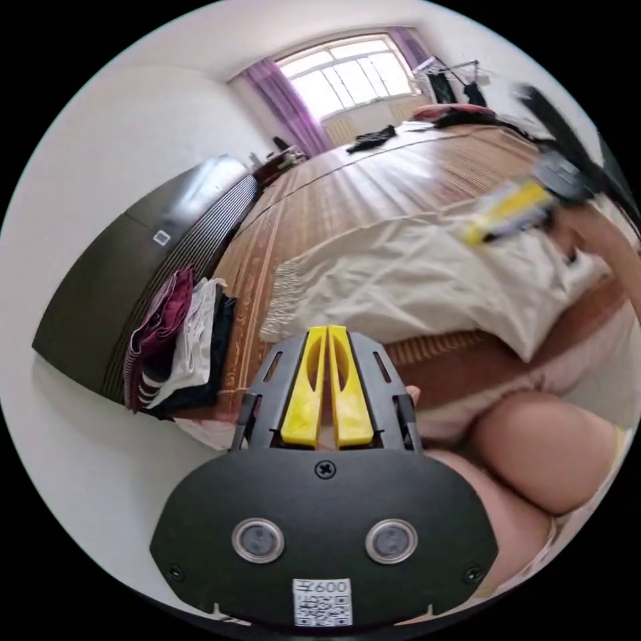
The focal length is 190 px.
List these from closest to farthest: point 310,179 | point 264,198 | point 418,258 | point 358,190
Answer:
1. point 418,258
2. point 358,190
3. point 310,179
4. point 264,198

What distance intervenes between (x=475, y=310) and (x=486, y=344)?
6.2cm

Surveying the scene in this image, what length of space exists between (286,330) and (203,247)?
1.17 metres

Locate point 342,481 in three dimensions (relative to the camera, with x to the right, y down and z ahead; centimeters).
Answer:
(0.5, 4.4, 4.3)

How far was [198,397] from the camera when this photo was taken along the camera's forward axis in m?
0.44

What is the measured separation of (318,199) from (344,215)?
28.4 cm

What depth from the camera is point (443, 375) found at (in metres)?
0.26

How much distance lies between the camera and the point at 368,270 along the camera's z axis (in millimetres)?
397

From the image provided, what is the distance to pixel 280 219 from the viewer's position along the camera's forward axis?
85.9 centimetres

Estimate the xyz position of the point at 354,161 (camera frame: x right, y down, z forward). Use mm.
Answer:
(192, -1027, 904)

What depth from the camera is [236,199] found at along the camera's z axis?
1452 millimetres

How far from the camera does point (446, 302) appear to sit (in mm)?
297

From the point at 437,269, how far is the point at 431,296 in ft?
0.24

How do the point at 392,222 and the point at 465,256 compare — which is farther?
the point at 392,222

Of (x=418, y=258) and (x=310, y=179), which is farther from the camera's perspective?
(x=310, y=179)

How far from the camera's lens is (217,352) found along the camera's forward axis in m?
0.51

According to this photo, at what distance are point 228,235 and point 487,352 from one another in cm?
168.0

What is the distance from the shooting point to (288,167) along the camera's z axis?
72.40 inches

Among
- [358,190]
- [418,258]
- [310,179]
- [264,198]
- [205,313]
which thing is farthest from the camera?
[264,198]

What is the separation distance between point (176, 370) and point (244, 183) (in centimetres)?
211.1

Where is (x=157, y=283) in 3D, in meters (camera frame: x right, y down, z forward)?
(-0.900, -0.235, 0.766)

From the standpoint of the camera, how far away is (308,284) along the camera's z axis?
436mm

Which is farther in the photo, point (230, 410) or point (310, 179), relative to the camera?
point (310, 179)
